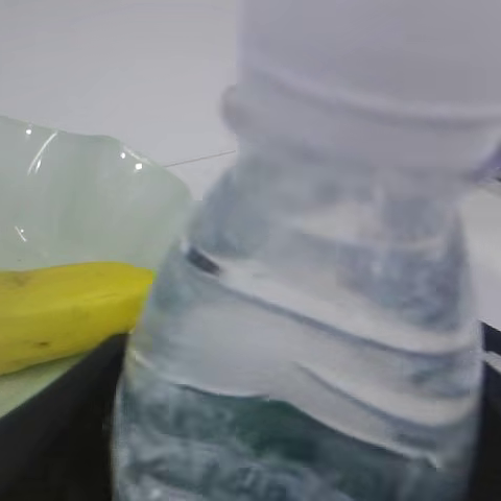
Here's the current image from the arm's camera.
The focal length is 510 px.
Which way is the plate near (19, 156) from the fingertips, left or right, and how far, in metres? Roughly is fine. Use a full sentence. Compared with the fingertips, the plate near (19, 156) sits off to the side by 0.14 m to the left.
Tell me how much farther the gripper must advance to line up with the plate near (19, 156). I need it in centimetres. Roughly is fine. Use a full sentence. The fingertips would draw even with the plate near (19, 156) after a forward move of 17 cm.
